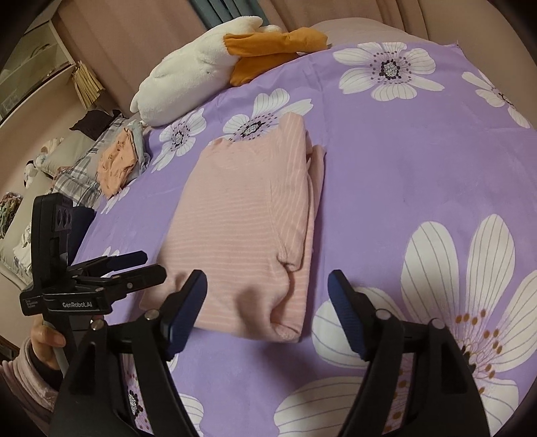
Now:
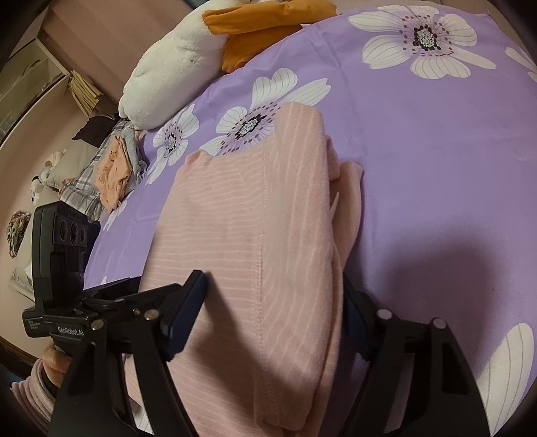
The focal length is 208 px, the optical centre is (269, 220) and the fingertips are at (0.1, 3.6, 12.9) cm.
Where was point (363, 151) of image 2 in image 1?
[328, 142]
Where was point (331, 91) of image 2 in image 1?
[312, 109]
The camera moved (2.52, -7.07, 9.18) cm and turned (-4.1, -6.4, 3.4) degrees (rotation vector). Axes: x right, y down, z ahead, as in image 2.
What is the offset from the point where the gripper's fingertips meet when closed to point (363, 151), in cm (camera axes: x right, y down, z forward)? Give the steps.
Match in image 1: (328, 142)
Lens distortion: too large to triangulate
Estimated depth ≈ 14.1 cm
Right of the camera ≈ 7.2 cm
Down from the camera ≈ -5.3 cm
From the fingertips = (right, down, depth) − fingertips = (7.2, -5.3, 14.1) − (0.1, 3.6, 12.9) = (7.1, -8.9, 1.2) cm
Would the fingertips close on that exact spot? no
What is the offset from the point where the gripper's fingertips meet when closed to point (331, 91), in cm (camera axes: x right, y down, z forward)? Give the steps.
Match in image 1: (312, 109)
Lens distortion: too large to triangulate
Estimated depth ≈ 21.3 cm
Right of the camera ≈ 7.6 cm
Down from the camera ≈ -15.9 cm
From the fingertips = (right, down, depth) − fingertips = (7.6, -15.9, 21.3) − (0.1, 3.6, 12.9) = (7.5, -19.5, 8.4) cm
Would the fingertips close on that exact spot? no
